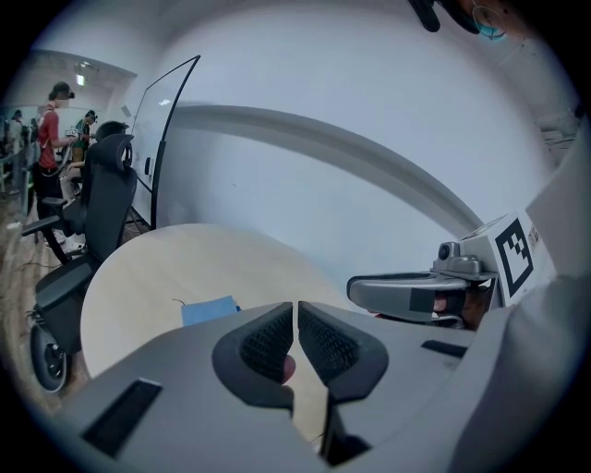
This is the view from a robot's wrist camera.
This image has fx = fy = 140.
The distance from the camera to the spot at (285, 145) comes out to 84 cm.
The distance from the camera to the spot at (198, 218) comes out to 114 cm.
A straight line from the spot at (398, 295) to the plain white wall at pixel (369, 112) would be 90 cm long.
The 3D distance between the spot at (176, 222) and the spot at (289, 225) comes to 126 cm.
